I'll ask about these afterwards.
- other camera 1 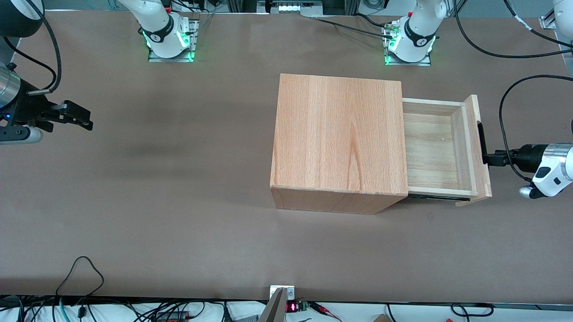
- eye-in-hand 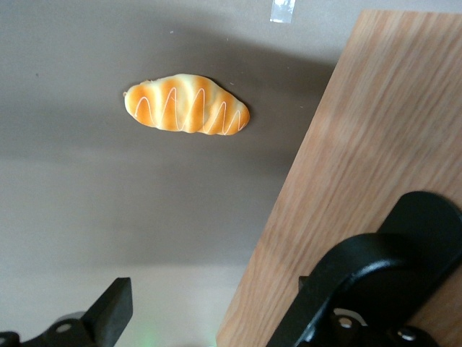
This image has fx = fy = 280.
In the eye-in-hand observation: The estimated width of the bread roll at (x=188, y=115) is 0.06 m.
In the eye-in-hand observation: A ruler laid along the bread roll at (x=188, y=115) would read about 0.13 m.
